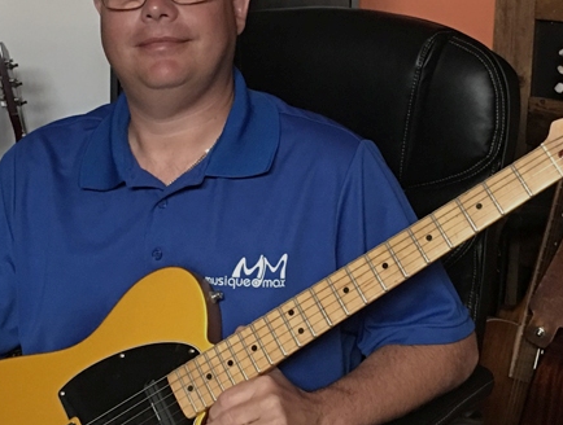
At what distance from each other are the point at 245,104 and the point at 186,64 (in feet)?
0.38

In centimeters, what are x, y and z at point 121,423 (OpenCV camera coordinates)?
(-20, 26, 142)

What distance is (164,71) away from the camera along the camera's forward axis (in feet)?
5.19

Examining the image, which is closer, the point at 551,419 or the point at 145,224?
the point at 145,224

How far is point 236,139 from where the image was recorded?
5.27 feet

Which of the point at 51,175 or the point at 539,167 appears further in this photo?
the point at 51,175

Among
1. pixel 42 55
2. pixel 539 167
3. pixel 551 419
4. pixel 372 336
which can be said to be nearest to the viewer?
pixel 539 167

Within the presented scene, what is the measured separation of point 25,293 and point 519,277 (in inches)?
70.4

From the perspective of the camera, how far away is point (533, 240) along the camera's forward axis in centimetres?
309

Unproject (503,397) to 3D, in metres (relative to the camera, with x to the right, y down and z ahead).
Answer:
(0.48, 0.40, 2.53)

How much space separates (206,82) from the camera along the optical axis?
1.62 metres

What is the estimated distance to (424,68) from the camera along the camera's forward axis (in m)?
1.73

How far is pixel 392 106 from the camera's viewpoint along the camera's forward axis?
1764 millimetres

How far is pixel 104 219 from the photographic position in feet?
5.31

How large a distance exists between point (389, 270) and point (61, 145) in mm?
621

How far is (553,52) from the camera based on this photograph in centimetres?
308

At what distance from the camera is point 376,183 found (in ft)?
5.13

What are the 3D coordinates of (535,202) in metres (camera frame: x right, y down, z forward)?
(0.64, -0.02, 2.96)

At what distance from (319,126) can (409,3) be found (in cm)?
178

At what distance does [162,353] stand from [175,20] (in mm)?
474

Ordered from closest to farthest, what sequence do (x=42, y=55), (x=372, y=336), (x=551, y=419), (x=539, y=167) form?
1. (x=539, y=167)
2. (x=372, y=336)
3. (x=551, y=419)
4. (x=42, y=55)

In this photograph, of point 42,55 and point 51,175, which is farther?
point 42,55

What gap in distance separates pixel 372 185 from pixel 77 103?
156cm
